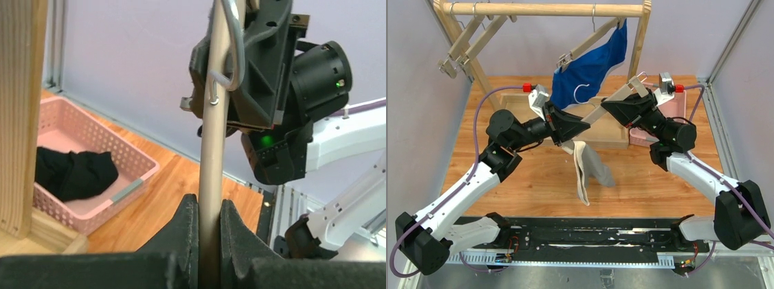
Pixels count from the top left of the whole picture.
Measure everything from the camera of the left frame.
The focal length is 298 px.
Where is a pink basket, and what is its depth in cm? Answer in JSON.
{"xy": [52, 200], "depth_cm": 47.2}
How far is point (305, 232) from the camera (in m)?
0.530
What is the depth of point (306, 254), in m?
0.512
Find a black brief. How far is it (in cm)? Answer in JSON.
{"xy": [73, 173], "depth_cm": 54.5}
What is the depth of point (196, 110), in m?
0.200
